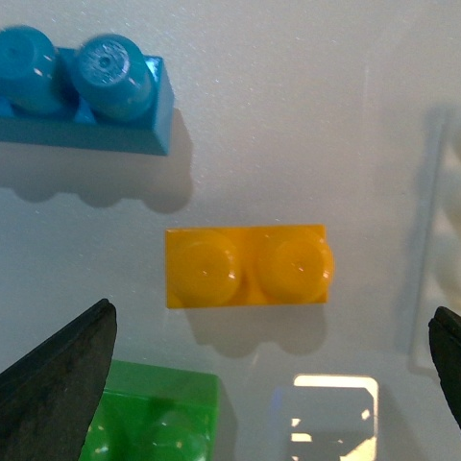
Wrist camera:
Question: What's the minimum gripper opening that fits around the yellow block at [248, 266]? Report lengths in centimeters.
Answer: 2.9 cm.

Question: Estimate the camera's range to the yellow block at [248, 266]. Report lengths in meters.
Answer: 0.142 m.

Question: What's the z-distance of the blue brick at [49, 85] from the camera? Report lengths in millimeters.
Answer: 136 mm.

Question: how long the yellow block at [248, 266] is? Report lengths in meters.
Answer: 0.056 m.

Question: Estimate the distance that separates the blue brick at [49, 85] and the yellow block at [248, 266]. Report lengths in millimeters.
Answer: 97 mm.

